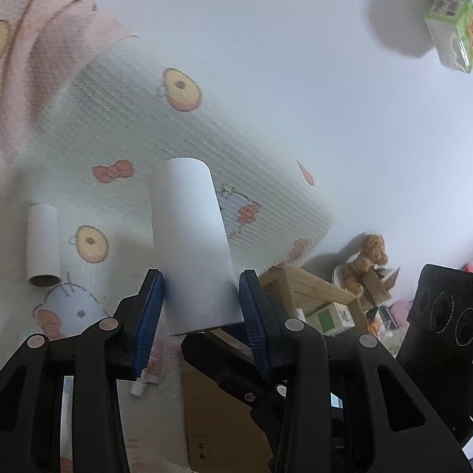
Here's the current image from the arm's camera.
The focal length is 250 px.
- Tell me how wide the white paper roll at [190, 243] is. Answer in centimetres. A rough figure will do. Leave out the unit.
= 4
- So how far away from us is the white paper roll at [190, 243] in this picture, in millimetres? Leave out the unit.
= 124
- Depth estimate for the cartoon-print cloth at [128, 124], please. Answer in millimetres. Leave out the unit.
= 300
